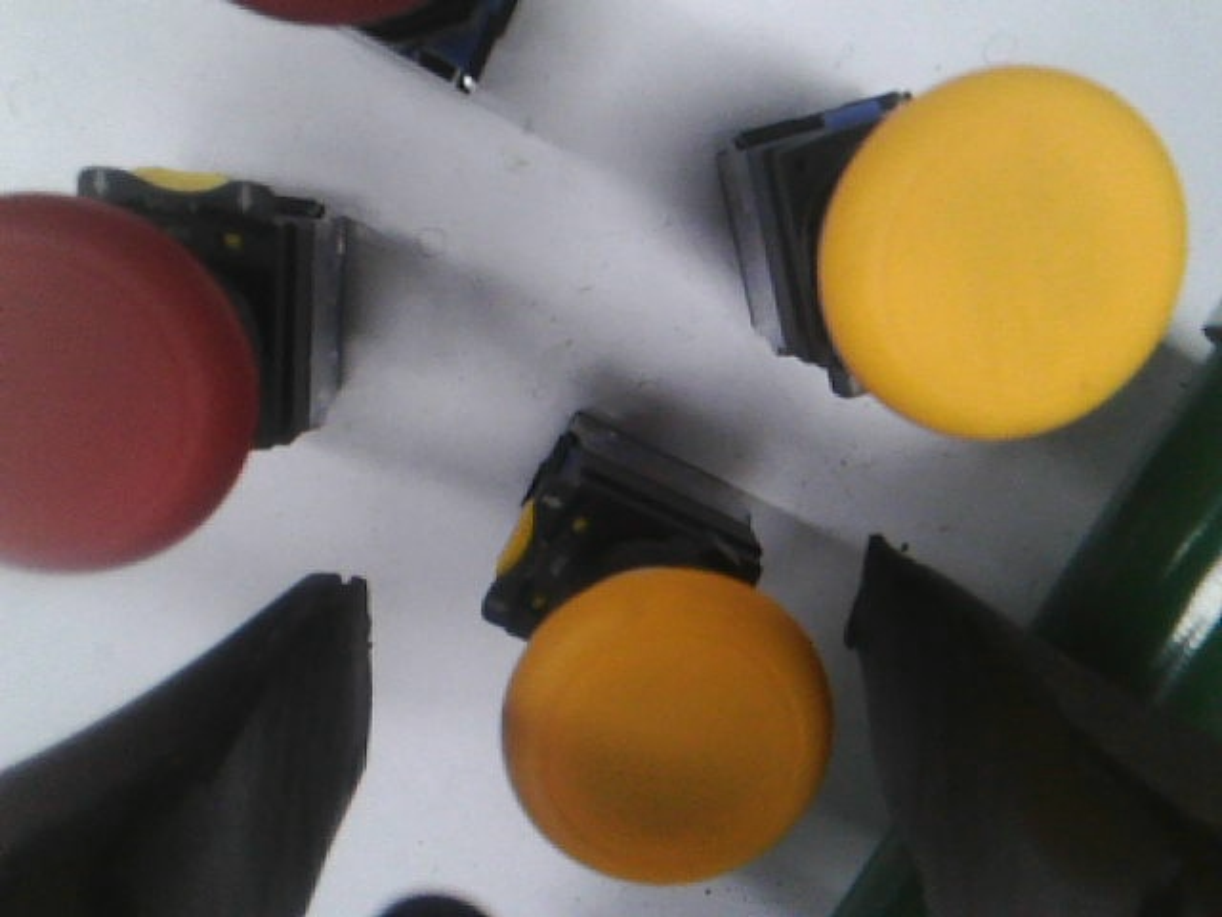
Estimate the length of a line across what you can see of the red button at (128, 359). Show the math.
Real span ≈ 3.5 cm
Edges: (128, 214), (128, 560)
Apparent span = 560 - 214 = 346 px
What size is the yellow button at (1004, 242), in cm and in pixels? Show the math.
Real span ≈ 3.8 cm
Edges: (942, 431), (1062, 72)
Apparent span = sqrt((1062 - 942)^2 + (431 - 72)^2) = 379 px
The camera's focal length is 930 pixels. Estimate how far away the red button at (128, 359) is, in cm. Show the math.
Depth = focal length * real span / apparent span = 930 * 3.5 / 346 = 9.4 cm
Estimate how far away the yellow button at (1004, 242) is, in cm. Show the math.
Depth = focal length * real span / apparent span = 930 * 3.8 / 379 = 9.3 cm
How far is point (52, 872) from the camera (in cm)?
6.0
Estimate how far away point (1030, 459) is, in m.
0.184
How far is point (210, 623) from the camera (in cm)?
18.0
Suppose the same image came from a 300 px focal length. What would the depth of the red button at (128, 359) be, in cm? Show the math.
Depth = focal length * real span / apparent span = 300 * 3.5 / 346 = 3.0 cm
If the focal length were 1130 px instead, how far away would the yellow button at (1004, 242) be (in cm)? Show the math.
Depth = focal length * real span / apparent span = 1130 * 3.8 / 379 = 11.3 cm
